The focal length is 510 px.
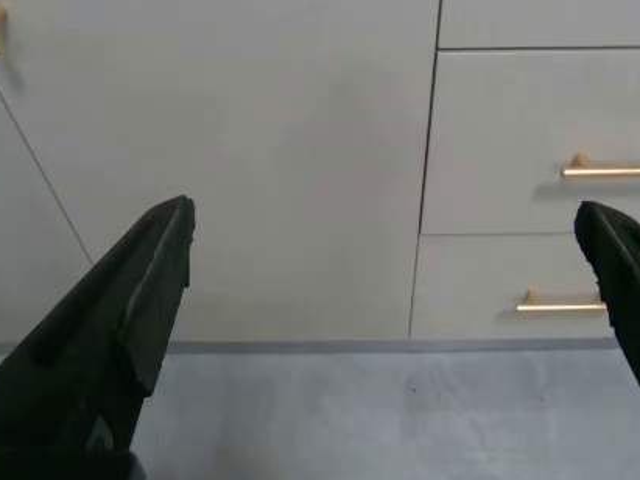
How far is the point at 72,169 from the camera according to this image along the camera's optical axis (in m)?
0.471

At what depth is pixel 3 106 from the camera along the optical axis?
427mm

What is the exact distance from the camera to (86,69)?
1.309ft

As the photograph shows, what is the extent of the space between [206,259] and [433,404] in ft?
1.153

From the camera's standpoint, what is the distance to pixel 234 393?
2.277 feet

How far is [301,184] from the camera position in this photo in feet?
1.538

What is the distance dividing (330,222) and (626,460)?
1.614 ft

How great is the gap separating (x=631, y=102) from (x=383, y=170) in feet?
0.682

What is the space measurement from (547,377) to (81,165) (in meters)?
0.618

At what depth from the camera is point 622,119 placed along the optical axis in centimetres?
40.1

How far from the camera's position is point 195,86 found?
1.325 ft

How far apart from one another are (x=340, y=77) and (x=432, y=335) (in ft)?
1.188

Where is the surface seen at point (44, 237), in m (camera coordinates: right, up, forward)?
(-0.278, 0.003, 0.534)

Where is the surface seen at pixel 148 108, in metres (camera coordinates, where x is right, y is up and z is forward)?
(-0.138, 0.107, 0.421)

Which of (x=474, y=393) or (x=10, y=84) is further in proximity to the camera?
(x=474, y=393)

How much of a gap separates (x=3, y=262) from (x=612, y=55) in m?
0.613

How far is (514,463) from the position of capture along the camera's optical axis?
0.626 m

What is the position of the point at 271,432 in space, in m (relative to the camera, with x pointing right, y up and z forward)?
(-0.061, -0.250, 0.674)

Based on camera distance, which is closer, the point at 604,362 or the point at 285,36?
the point at 285,36

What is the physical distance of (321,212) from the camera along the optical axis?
1.611 ft

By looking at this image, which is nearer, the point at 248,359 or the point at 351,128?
the point at 351,128
